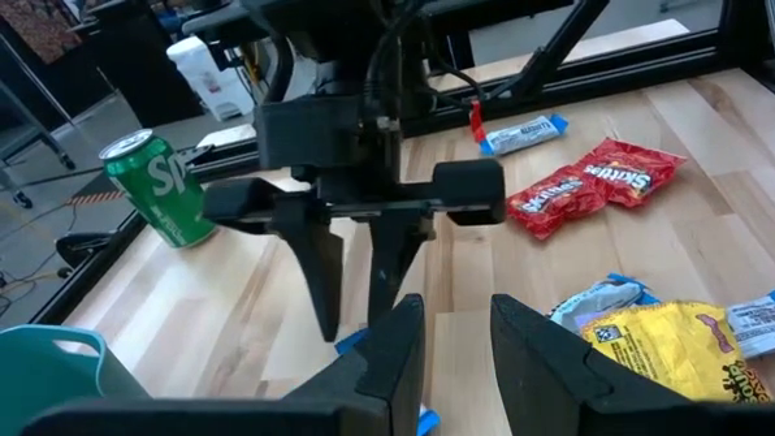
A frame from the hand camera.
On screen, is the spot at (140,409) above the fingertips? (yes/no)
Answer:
no
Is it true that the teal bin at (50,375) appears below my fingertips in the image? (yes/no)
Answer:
yes
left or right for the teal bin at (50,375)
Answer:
left
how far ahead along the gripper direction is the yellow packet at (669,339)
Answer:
8.8 cm
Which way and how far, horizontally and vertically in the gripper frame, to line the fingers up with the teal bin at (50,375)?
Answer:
29.4 cm to the left and 15.3 cm down
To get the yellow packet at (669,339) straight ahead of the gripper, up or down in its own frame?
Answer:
down
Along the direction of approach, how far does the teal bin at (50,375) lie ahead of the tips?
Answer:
16.7 cm
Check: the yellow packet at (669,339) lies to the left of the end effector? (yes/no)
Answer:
no
